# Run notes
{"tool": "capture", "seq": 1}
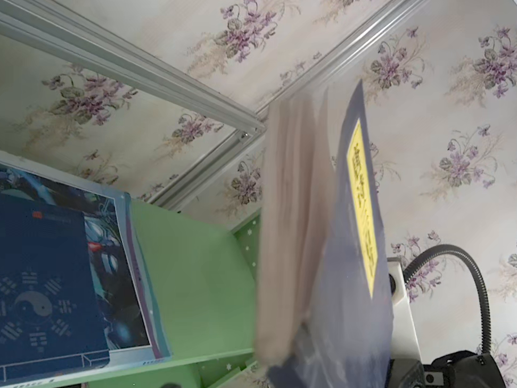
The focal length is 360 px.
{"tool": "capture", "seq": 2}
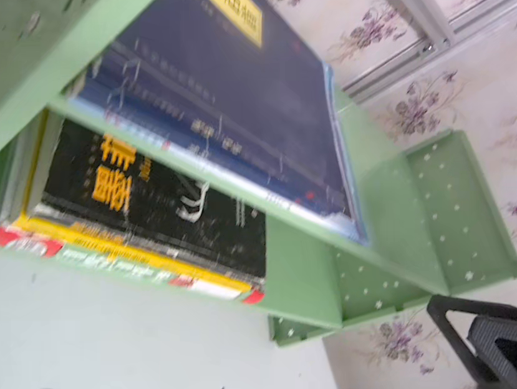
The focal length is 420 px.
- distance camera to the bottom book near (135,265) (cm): 32.6
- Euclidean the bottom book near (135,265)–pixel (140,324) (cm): 19.0
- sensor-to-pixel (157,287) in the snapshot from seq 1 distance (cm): 41.4
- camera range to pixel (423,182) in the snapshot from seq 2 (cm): 58.1
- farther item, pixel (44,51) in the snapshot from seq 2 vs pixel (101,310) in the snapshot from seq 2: pixel (101,310) in the snapshot from seq 2
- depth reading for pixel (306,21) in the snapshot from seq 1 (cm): 61.1
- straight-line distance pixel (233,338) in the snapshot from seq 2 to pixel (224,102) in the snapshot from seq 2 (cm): 44.0
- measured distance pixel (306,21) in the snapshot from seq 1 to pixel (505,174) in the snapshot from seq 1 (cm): 46.3
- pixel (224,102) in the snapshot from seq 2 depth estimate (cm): 22.3
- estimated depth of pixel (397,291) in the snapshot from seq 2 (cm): 55.7
